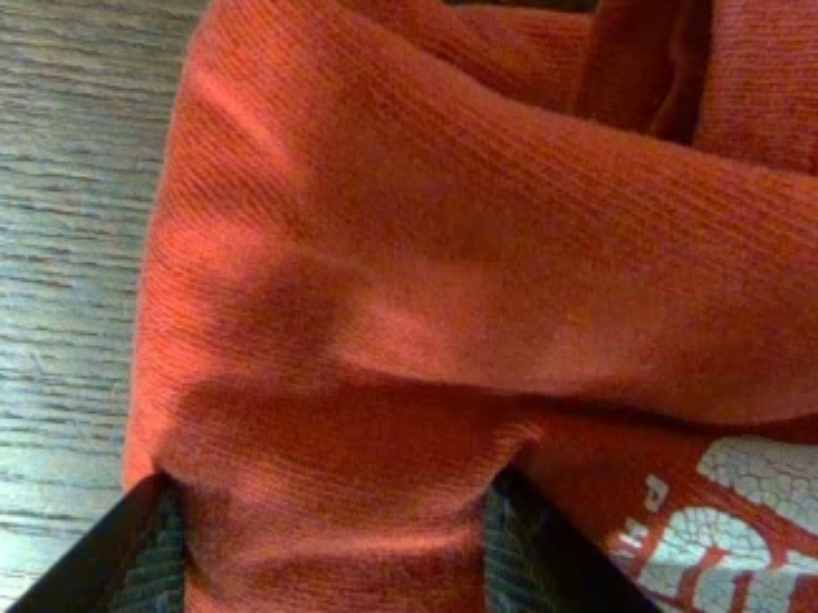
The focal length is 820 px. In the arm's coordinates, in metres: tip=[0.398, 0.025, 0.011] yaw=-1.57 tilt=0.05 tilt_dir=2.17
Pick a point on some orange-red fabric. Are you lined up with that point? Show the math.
Orange-red fabric: at (687, 248)
Going straight down, the gripper lands at: (333, 515)
Gap right in the image ≈ 0.031 m
Gap up in the image ≈ 0.040 m
Image right, in the arm's axes = (cos(yaw), sin(yaw)) = (cos(-1.57), sin(-1.57)) = (0.001, -1.000)
Image up, in the arm's axes = (-sin(yaw), cos(yaw)) = (1.000, 0.001)
Move = gap right × image right + gap up × image up = 0.031 × (0.001, -1.000) + 0.040 × (1.000, 0.001) = (0.040, -0.031) m
Target = tip + move = (0.398, 0.025) + (0.040, -0.031) = (0.438, -0.006) m
Length of the move = √(0.040² + (-0.031)²) = 0.051 m
Lined up (within 0.02 m)? 0.051 ≥ 0.02, so no
